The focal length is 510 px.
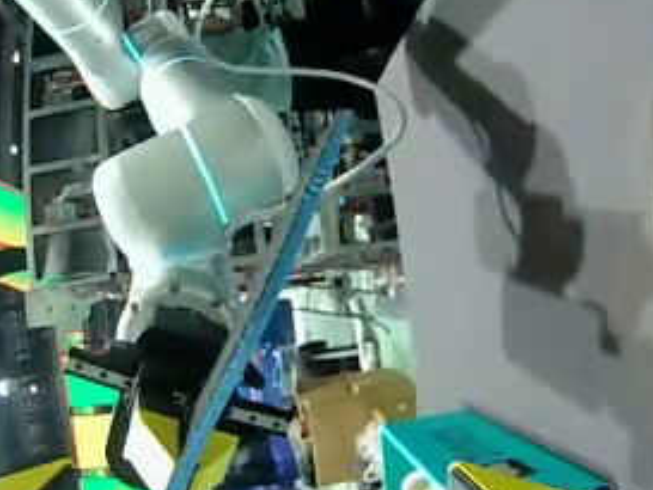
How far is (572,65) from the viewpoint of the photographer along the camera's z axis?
396 millimetres

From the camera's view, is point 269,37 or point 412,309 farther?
point 269,37

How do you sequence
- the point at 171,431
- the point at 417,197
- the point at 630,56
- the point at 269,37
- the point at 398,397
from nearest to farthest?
the point at 171,431 < the point at 630,56 < the point at 417,197 < the point at 269,37 < the point at 398,397

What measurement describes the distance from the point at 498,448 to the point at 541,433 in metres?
0.053

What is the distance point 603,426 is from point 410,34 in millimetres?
641

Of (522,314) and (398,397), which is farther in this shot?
(398,397)

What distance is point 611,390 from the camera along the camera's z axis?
0.385 meters

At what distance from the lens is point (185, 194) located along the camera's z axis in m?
0.392

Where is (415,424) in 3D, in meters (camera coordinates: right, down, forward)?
(0.127, 0.247, 0.669)

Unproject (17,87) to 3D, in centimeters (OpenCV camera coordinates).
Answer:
(-392.6, -215.3, 547.0)

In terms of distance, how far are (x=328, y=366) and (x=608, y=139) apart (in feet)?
13.914

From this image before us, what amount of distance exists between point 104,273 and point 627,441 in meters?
2.290

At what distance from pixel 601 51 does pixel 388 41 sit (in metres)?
2.268

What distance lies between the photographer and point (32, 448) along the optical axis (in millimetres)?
5795

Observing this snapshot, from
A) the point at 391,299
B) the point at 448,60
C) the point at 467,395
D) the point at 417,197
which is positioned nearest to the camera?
the point at 448,60

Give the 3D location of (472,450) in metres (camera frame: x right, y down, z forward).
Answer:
(0.172, 0.232, 0.531)

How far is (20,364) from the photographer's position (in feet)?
19.394

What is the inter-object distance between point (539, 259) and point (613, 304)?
126 mm

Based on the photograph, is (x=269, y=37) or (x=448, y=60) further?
(x=269, y=37)

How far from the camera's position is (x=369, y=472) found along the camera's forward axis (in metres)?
3.058

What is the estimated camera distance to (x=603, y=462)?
0.387 m

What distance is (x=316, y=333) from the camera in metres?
5.169

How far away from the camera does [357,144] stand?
8.444ft
